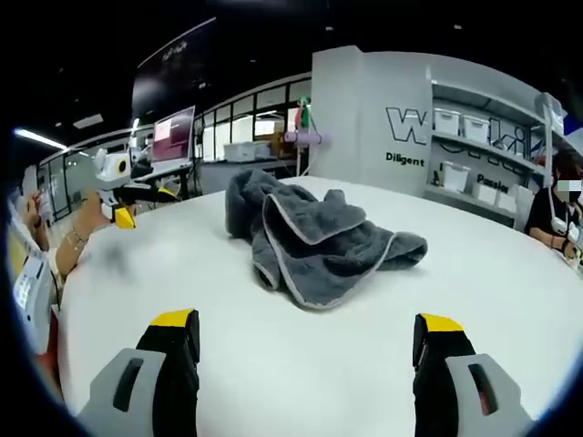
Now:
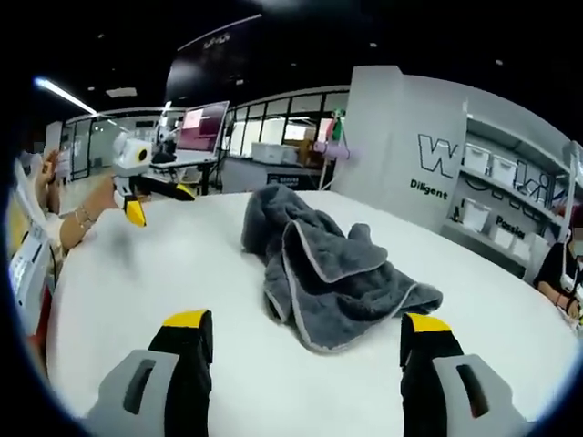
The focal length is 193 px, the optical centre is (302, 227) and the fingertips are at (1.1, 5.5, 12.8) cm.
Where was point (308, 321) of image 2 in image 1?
[299, 282]
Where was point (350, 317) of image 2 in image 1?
[338, 274]
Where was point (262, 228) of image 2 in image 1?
[244, 211]
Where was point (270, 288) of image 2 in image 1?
[257, 259]
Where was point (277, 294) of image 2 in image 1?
[265, 263]
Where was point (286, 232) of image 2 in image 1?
[265, 207]
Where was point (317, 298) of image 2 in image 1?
[303, 260]
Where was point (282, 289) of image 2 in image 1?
[269, 258]
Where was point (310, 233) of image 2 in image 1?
[285, 202]
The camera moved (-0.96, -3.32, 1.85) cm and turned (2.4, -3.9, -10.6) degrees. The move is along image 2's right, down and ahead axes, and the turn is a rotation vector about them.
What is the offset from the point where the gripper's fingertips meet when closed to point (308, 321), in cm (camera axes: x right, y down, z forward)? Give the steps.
In image 1: (299, 282)
Lens distortion: too large to triangulate
Depth ~ 20.8 cm
Right of the camera ~ 0.8 cm
Down from the camera ~ 11.0 cm
Offset = (right, down, depth) - fingertips = (0.8, 11.0, 20.8) - (1.1, 5.5, 12.8) = (-0.3, 5.5, 8.0) cm
Is that point where the fingertips would close? no
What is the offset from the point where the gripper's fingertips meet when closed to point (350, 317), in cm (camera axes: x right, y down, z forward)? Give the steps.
In image 1: (338, 274)
Lens distortion: too large to triangulate
Depth ~ 22.5 cm
Right of the camera ~ 6.2 cm
Down from the camera ~ 11.6 cm
Offset = (right, down, depth) - fingertips = (6.2, 11.6, 22.5) - (1.1, 5.5, 12.8) = (5.1, 6.1, 9.7) cm
Is that point where the fingertips would close? no
